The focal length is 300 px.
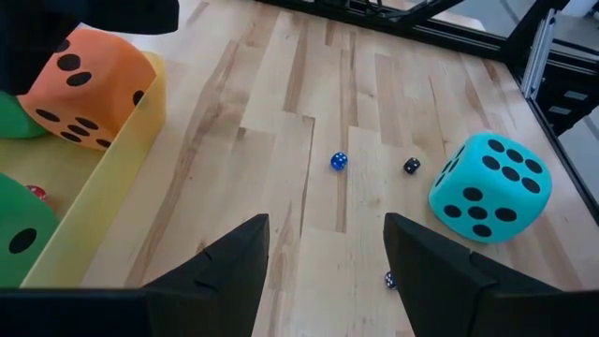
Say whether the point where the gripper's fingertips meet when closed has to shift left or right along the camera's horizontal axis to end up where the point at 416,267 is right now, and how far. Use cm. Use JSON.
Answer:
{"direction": "right", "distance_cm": 2.1}

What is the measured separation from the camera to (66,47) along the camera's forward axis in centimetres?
24.7

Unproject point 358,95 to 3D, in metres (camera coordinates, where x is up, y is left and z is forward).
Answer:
(0.110, -0.082, 0.437)

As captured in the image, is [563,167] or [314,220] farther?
[563,167]

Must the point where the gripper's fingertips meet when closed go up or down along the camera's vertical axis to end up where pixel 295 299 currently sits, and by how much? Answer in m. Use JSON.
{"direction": "down", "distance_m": 0.087}

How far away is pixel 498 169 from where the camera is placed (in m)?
0.27

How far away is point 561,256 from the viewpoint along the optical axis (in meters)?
0.33

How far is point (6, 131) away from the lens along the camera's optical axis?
0.906 ft

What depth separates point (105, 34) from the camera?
262 millimetres

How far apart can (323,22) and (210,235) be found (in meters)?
0.45

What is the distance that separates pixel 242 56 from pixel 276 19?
0.14m

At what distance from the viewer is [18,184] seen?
0.646 ft

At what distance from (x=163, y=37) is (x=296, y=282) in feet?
1.27

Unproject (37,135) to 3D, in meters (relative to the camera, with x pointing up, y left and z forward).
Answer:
(0.035, 0.255, 0.289)

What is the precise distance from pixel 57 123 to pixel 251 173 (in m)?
0.17

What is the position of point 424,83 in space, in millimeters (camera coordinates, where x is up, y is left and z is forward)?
(142, -197, 488)

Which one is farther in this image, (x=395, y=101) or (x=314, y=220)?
(x=395, y=101)

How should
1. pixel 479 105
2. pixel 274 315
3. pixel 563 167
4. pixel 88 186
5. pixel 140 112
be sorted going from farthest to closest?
pixel 479 105
pixel 563 167
pixel 140 112
pixel 274 315
pixel 88 186

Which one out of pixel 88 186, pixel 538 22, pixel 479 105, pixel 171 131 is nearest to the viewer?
pixel 88 186

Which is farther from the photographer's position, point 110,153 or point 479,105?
point 479,105

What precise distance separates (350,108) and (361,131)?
4.5 cm

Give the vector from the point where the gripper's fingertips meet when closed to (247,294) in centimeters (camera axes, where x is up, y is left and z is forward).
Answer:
(-1.2, 2.4, -3.3)

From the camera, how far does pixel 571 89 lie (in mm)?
606

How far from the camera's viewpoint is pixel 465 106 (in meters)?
0.47

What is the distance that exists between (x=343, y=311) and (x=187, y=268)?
217 millimetres

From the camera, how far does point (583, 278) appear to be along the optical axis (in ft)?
1.03

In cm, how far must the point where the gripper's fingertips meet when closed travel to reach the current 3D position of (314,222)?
19.0
